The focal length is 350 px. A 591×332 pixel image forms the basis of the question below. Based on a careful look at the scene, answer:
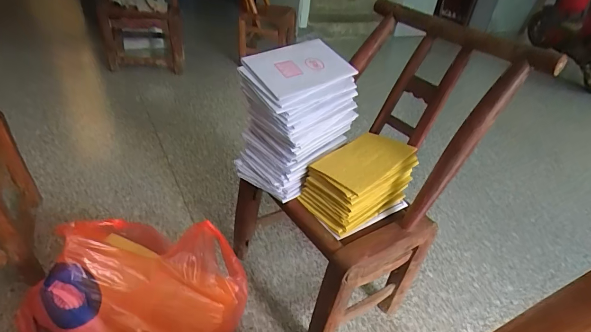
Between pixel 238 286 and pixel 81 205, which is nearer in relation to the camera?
pixel 238 286

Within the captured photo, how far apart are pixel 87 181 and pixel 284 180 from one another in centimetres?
80.3

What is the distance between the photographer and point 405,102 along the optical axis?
78.9 centimetres

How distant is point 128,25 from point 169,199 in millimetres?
970

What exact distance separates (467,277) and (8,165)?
131.5 cm

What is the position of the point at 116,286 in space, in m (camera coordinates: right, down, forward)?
(-0.328, 0.222, 0.649)

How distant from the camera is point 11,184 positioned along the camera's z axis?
988 millimetres

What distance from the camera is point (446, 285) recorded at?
984mm

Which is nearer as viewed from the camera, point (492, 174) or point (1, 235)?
point (1, 235)

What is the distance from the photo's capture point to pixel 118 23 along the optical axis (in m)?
1.696

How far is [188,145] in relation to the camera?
138.1 centimetres

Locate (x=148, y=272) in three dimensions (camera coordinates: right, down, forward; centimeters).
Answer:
(-28.6, 20.8, 68.9)

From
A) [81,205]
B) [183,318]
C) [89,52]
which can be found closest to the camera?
[183,318]

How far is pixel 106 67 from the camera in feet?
6.510

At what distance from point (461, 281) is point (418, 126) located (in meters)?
0.499

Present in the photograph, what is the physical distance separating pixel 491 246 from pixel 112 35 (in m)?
1.980

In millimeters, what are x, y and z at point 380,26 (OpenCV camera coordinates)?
(207, -340, 862)

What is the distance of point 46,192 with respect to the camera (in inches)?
44.19

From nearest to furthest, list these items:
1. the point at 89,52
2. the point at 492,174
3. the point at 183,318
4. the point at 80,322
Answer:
the point at 80,322 → the point at 183,318 → the point at 492,174 → the point at 89,52

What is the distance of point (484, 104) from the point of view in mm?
643

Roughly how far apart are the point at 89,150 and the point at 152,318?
3.112 ft

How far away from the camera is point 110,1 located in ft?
5.678
